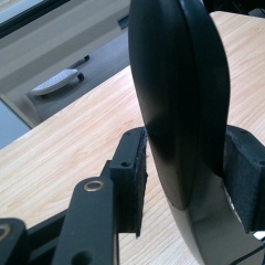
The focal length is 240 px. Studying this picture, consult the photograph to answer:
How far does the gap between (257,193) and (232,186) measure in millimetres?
16

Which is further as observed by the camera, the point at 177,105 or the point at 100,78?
the point at 100,78

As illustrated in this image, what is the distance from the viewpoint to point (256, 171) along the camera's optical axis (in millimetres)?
68

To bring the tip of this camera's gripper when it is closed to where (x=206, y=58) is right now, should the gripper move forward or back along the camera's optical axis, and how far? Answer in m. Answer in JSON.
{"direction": "back", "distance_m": 0.045}

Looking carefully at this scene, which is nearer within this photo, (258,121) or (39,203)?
(258,121)

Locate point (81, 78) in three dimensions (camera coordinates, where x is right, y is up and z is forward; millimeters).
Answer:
(-413, 447, 2021)

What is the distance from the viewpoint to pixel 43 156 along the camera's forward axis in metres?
0.484

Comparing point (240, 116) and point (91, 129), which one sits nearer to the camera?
point (240, 116)

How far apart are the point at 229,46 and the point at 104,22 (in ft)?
3.925

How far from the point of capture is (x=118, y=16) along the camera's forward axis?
1519mm

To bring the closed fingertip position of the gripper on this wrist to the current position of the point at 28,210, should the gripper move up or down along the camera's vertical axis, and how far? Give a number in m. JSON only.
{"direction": "down", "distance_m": 0.117}

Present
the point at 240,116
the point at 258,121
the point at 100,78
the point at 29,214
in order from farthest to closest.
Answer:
the point at 100,78, the point at 29,214, the point at 240,116, the point at 258,121

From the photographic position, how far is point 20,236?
5.7 centimetres

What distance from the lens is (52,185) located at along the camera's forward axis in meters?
0.418

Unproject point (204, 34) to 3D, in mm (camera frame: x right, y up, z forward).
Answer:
(20, 27, 65)

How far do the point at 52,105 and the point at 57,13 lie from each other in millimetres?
729

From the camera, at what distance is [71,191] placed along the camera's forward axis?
39.1 centimetres

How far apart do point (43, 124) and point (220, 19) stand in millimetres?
501

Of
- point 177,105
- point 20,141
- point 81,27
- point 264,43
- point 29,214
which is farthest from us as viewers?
point 81,27

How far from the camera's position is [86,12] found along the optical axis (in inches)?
56.51

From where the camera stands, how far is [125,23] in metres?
1.555

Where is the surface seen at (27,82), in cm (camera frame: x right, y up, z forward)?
(-60.2, 29.0, 145.3)

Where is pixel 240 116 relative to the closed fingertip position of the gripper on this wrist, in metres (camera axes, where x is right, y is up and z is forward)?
(0.143, 0.032, 0.241)

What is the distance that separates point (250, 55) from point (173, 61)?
1.472 ft

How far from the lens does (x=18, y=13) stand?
1003 millimetres

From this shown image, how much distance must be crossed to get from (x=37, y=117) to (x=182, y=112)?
1.849 metres

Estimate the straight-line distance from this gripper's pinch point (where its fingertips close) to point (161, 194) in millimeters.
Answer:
221
